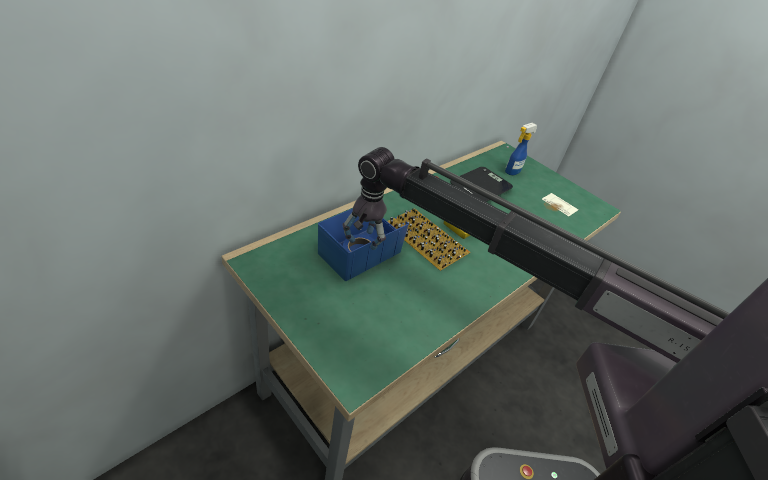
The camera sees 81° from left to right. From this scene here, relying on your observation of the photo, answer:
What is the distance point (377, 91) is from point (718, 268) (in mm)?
2172

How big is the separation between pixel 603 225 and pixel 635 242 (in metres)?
1.169

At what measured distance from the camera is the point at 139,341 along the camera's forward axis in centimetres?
131.8

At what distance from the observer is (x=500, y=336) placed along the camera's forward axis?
1.959 meters

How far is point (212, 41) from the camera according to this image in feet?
3.118

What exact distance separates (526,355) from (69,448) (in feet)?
6.116

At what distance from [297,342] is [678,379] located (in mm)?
816

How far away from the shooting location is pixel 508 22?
5.288ft

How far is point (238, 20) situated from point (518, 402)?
6.022ft

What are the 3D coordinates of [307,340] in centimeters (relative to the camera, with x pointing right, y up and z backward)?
(-19.7, -25.9, -115.5)

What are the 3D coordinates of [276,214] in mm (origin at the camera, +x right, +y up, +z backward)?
(-334, 79, -1391)

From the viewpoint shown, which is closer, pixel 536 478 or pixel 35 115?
pixel 35 115

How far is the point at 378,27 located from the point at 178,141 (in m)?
0.612

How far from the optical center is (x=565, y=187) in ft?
6.170

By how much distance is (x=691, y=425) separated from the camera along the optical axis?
25.61 inches

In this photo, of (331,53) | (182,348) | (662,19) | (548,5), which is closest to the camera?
(331,53)

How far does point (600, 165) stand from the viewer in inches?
105.23

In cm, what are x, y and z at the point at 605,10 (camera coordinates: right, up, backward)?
(101.6, 105.2, -205.5)

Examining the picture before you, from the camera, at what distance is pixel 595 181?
273.3 cm

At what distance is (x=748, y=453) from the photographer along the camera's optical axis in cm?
55.2

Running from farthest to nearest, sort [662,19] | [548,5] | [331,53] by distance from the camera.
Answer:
1. [662,19]
2. [548,5]
3. [331,53]

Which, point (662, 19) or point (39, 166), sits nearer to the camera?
point (39, 166)

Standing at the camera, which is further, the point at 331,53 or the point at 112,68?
the point at 331,53
